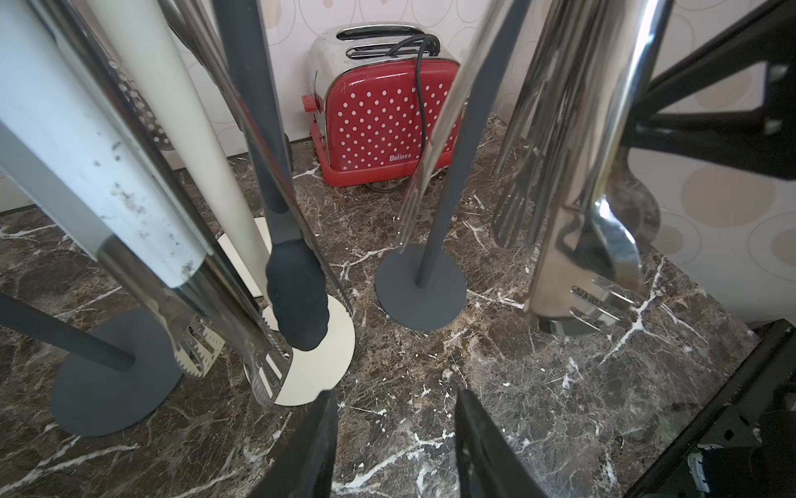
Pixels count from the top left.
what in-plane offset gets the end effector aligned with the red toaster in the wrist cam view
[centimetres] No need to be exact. Left: 5 cm; up: 8 cm
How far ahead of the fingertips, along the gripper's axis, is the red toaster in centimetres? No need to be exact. 40 cm
